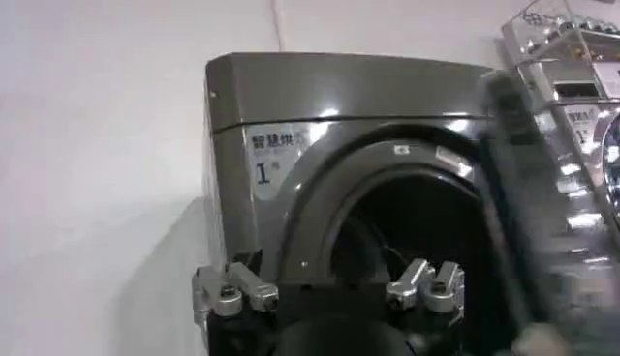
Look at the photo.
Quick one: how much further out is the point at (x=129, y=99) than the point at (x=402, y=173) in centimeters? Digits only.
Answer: 64.2
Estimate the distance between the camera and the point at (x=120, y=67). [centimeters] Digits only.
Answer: 122.8
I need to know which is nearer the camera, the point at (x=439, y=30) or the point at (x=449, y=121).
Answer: point at (x=449, y=121)
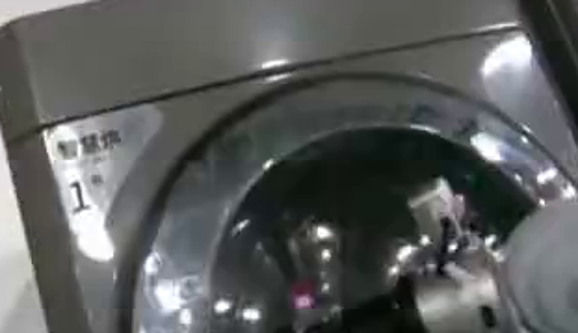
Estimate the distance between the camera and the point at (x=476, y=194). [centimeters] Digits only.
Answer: 69.2
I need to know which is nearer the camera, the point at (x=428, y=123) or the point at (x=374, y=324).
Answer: point at (x=374, y=324)
